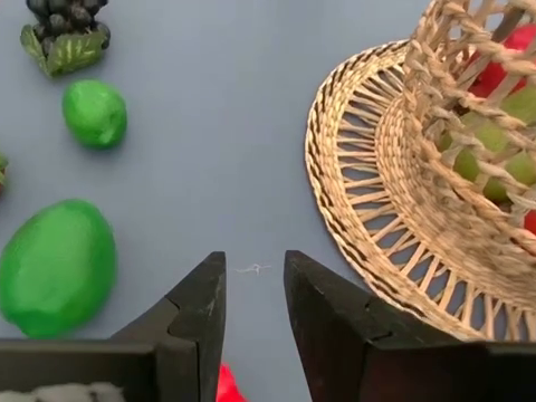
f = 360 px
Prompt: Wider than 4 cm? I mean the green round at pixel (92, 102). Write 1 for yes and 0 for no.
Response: 1

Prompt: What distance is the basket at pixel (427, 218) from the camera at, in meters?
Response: 0.296 m

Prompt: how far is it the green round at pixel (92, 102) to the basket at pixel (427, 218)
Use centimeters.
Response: 28.7 cm

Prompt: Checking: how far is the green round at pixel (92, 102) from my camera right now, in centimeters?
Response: 28.3 cm

